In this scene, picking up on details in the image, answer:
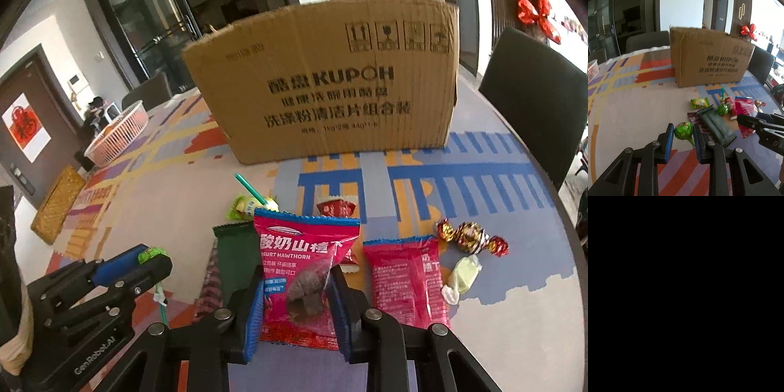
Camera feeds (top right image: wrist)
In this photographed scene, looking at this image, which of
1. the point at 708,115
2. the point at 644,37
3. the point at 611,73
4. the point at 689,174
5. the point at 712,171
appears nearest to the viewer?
the point at 712,171

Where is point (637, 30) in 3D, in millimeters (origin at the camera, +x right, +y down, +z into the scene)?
(-1569, -2287, 2151)

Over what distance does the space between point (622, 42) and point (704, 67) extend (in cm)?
355.0

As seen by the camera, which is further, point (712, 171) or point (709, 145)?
point (709, 145)

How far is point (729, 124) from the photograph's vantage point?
0.184m

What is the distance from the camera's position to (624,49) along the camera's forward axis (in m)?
2.434

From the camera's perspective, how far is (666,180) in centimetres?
10.4

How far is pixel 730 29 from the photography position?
1723 mm

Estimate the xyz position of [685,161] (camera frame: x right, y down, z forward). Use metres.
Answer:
(-0.001, 0.108, 0.131)

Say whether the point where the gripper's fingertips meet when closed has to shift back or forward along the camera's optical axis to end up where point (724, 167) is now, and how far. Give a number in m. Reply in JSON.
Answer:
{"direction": "back", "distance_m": 0.085}

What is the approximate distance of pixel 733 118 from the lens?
189 mm

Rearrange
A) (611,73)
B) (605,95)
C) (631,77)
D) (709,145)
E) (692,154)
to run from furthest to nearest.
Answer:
1. (611,73)
2. (631,77)
3. (605,95)
4. (692,154)
5. (709,145)

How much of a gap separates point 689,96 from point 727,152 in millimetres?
182

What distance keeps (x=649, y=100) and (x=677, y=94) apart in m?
0.074

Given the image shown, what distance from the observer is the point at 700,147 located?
7.2 cm

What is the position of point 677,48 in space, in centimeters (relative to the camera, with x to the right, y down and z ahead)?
(-1.7, -10.8, 18.0)

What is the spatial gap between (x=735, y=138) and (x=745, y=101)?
7.6 cm

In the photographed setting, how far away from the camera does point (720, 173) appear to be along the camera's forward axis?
0.128 feet

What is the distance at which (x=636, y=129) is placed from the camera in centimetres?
16.5

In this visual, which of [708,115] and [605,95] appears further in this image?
[605,95]

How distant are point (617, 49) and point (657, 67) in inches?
55.70

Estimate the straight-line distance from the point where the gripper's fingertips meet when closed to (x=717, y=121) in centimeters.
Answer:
8.0

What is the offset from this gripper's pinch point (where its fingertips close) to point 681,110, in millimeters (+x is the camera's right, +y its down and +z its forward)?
(-6, -14, 77)

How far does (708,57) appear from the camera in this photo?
0.200 metres

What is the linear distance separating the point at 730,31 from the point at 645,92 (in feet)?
8.729

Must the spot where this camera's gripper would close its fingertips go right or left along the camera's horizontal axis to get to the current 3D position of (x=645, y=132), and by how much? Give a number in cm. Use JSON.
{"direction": "left", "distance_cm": 7.7}

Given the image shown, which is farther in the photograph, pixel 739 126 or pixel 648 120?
pixel 648 120
